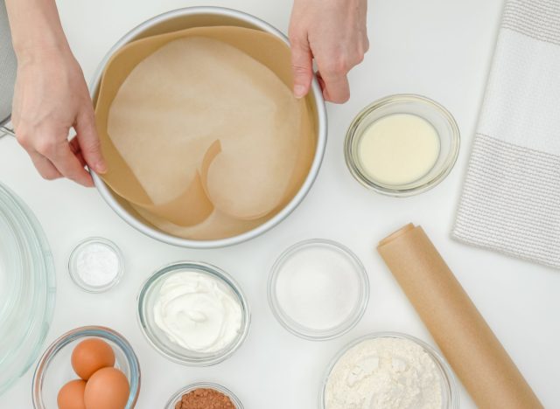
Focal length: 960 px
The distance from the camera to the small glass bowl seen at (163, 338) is 0.99 meters.
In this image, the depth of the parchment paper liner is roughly 0.95 meters.
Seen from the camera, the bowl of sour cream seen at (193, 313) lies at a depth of 0.98 meters.
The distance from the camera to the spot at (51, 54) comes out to 0.87 meters.
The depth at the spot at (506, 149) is 0.98 meters.
